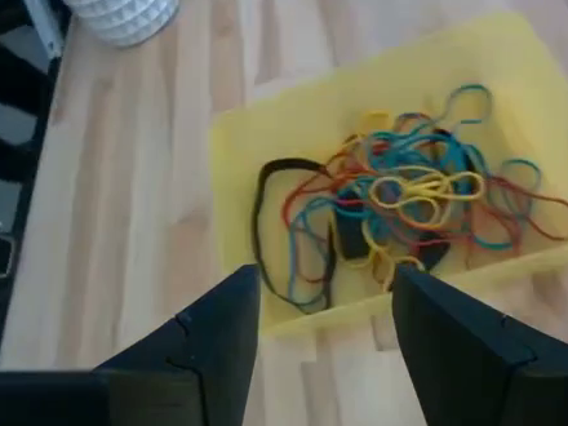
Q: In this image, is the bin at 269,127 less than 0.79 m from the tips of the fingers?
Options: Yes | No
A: Yes
